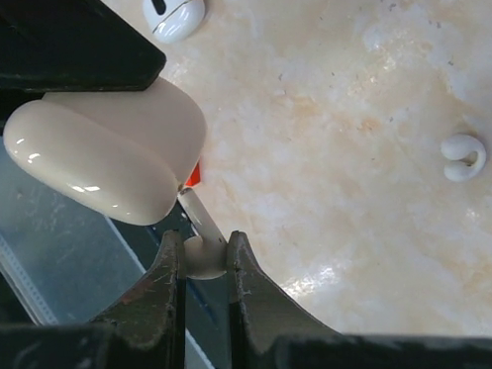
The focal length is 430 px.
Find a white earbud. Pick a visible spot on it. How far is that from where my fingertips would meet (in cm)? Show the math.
Where the fingertips would meet: at (212, 239), depth ~ 14.9 cm
White earbud: at (460, 147), depth ~ 24.2 cm
Forward = object depth - fingertip depth = 24.2 - 14.9 = 9.3 cm
Right of the fingertips ~ 13.9 cm
Down from the fingertips ~ -3.9 cm
Straight-line distance = sqrt(forward**2 + right**2 + down**2) = sqrt(9.3**2 + 13.9**2 + (-3.9)**2) = 17.2 cm
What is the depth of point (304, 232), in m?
0.350
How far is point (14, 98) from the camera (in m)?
0.150
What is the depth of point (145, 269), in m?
0.514
